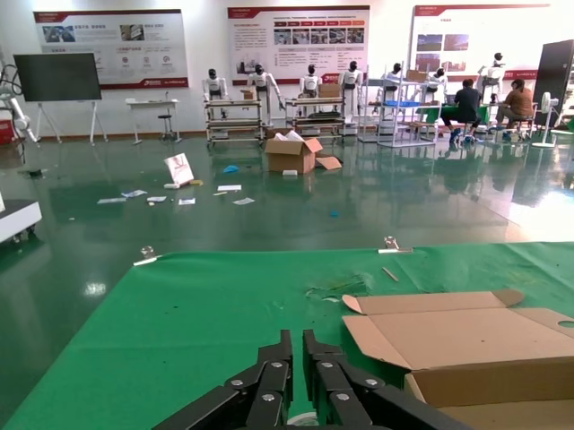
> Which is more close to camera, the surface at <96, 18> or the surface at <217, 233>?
The surface at <217, 233>
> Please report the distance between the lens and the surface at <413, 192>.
3.4 m
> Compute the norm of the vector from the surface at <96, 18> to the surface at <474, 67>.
5.7 m
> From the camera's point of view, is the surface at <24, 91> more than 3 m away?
Yes
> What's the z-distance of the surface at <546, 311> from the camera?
0.6 m
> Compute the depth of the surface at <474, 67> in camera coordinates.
5.4 m
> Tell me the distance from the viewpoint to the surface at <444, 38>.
5.5 m
